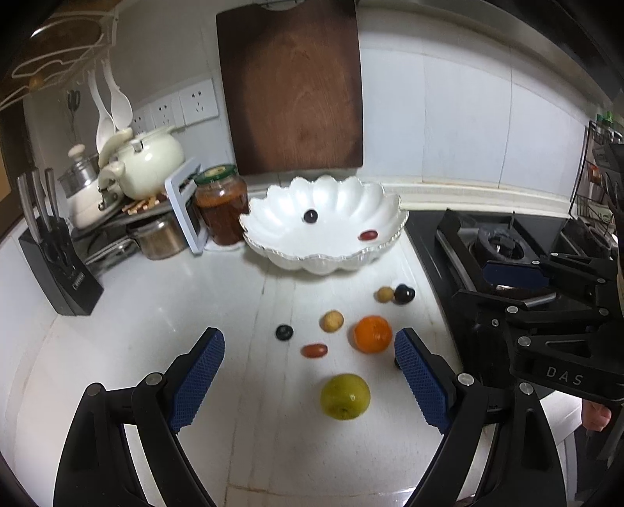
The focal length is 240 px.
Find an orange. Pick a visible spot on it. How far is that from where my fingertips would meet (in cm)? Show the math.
Where the fingertips would meet: pixel (309, 327), depth ≈ 13.1 cm
Orange: pixel (373, 334), depth ≈ 25.1 cm
Forward = object depth - fingertip depth = 25.1 - 13.1 = 12.0 cm
Right of the fingertips ≈ 7.0 cm
Down from the fingertips ≈ 4.1 cm
Distance = √(forward² + right² + down²) = √(12.0² + 7.0² + 4.1²) = 14.5 cm
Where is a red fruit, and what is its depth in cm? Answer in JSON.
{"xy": [314, 350], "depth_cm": 26.4}
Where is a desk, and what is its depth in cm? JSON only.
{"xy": [156, 332], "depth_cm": 31.2}
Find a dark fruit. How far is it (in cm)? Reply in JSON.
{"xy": [404, 295], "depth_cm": 30.2}
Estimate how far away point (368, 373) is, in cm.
24.6
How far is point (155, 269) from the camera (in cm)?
43.2
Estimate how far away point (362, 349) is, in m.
0.257
